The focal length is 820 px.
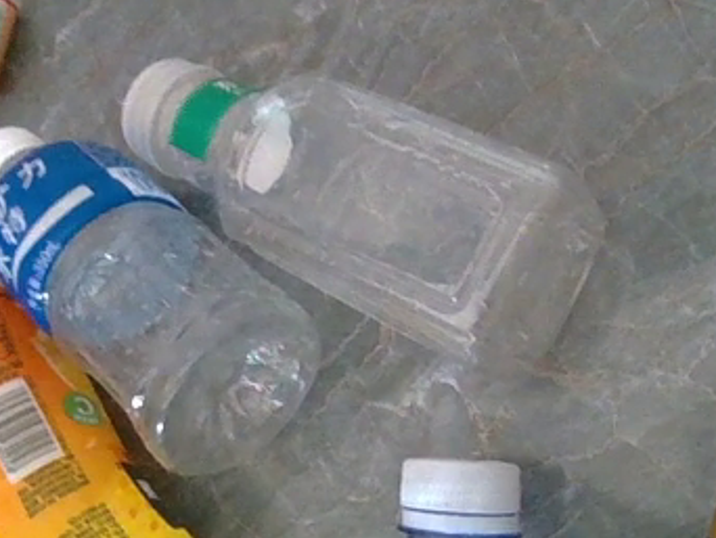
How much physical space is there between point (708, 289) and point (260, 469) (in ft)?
0.513

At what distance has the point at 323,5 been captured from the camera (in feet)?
1.030

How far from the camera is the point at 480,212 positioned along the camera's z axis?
0.668ft

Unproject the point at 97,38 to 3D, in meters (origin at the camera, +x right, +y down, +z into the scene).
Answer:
(-0.117, -0.104, 0.368)

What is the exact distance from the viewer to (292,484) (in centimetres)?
27.7

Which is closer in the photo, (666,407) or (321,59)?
(666,407)

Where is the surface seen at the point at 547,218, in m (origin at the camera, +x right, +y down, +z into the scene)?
(0.047, -0.012, 0.203)

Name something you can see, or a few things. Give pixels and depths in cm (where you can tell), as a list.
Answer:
- square clear bottle (382, 212)
- blue-labelled bottle (130, 306): 24.3 cm

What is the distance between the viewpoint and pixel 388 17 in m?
0.299

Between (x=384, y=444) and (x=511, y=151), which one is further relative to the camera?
(x=384, y=444)

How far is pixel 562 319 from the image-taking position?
9.38 inches

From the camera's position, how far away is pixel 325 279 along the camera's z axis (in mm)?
233

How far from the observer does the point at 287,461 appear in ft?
0.915

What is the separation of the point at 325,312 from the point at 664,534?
5.02 inches

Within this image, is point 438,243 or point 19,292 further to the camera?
point 19,292

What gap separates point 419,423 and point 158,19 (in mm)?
211

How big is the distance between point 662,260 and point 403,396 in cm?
9.0

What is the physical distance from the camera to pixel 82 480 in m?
0.258
